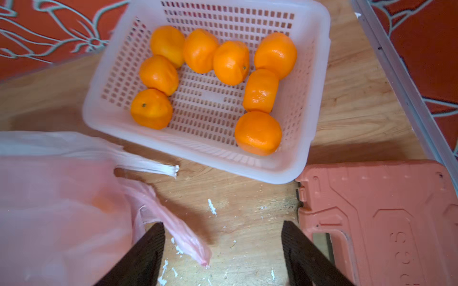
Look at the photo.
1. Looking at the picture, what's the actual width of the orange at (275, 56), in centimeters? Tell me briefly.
It's about 6.9 cm across.
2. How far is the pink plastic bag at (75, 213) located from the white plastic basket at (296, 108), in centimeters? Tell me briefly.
Best guess: 33.1 cm.
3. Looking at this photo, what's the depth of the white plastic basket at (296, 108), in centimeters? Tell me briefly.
It's roughly 23.9 cm from the lens.
